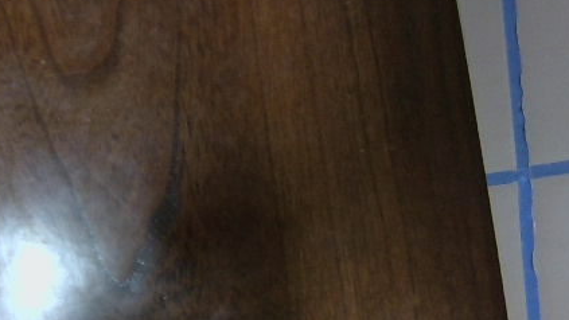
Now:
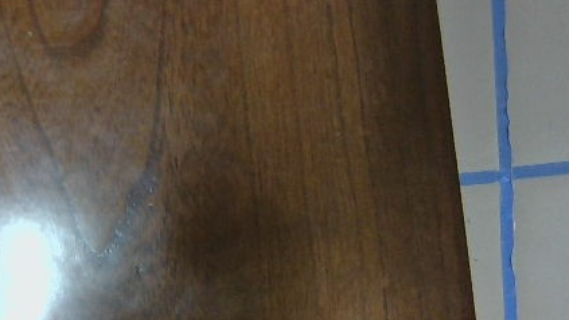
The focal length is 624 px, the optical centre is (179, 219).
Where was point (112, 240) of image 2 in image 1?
[134, 268]
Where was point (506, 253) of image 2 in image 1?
[527, 255]
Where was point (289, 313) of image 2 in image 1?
out of view
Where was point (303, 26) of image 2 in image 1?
[322, 42]
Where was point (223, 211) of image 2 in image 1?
[247, 235]
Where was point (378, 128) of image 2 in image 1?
[403, 143]
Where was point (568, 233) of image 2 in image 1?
out of view
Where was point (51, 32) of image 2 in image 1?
[64, 60]
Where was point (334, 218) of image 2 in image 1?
[361, 237]
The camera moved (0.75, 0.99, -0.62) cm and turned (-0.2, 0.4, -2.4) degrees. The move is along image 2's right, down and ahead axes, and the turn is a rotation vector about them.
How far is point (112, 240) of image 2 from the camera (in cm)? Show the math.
In image 1: (134, 268)
Lens distortion: small
Without the rotation = (134, 268) rotated by (0.2, -0.4, 2.4) degrees = (128, 264)
Disparity in y = 264 − 240 = 24 px
Pixels from centre = 264 − 219 = 45 px
Depth = (focal length × move down − pixels from centre × move ahead) / disparity = (624 × 0.99 − 45 × (-0.62)) / 24 = (617.76 − (-27.9)) / 24 = 645.66 / 24 = 26.9 cm
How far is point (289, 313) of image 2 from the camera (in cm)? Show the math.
In image 1: out of view, so can't triangulate
Depth ≈ 27.1 cm
